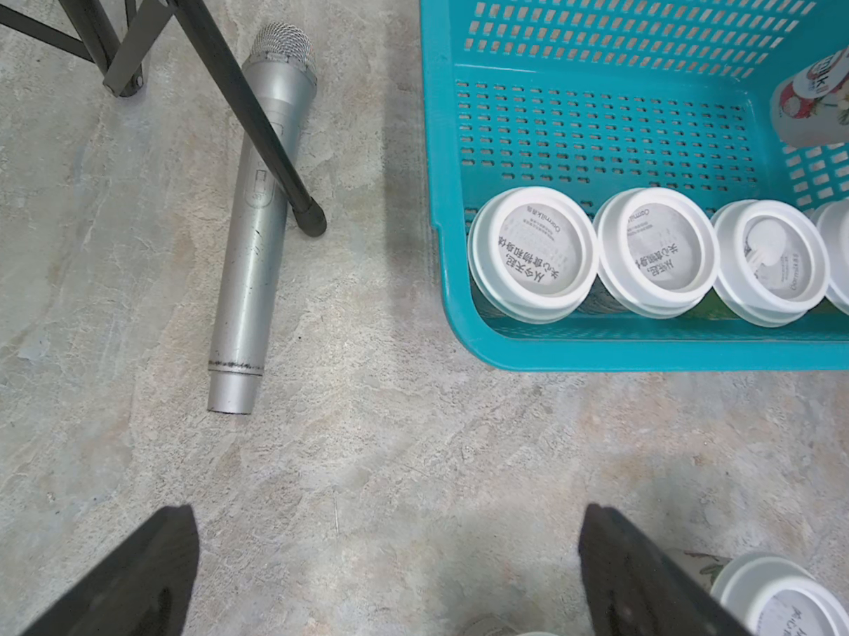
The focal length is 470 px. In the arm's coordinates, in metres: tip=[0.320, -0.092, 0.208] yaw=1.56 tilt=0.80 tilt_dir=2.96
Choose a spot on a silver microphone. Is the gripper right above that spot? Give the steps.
Silver microphone: at (257, 208)
Where the gripper would land: (335, 453)
Offset right in the image ~ -0.052 m
Offset up in the image ~ 0.129 m
Image right, in the arm's axes = (cos(yaw), sin(yaw)) = (cos(1.56), sin(1.56)) = (0.011, 1.000)
Image up, in the arm's axes = (-sin(yaw), cos(yaw)) = (-1.000, 0.011)
Move = offset right * image right + offset up * image up = -0.052 * (0.011, 1.000) + 0.129 * (-1.000, 0.011) = (-0.130, -0.051) m
New position = tip + move = (0.320, -0.092) + (-0.130, -0.051) = (0.190, -0.143) m
Distance to move = sqrt((-0.130)**2 + (-0.051)**2) = 0.140 m
Lined up (within 0.02 m)? 0.140 >= 0.02, so no
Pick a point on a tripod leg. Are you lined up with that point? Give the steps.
Tripod leg: at (275, 157)
Where the gripper would land: (335, 453)
Offset right in the image ~ -0.042 m
Offset up in the image ~ 0.144 m
Image right, in the arm's axes = (cos(yaw), sin(yaw)) = (cos(1.56), sin(1.56)) = (0.011, 1.000)
Image up, in the arm's axes = (-sin(yaw), cos(yaw)) = (-1.000, 0.011)
Move = offset right * image right + offset up * image up = -0.042 * (0.011, 1.000) + 0.144 * (-1.000, 0.011) = (-0.144, -0.040) m
New position = tip + move = (0.320, -0.092) + (-0.144, -0.040) = (0.176, -0.132) m
Distance to move = sqrt((-0.144)**2 + (-0.040)**2) = 0.149 m
Lined up (within 0.02 m)? 0.149 >= 0.02, so no
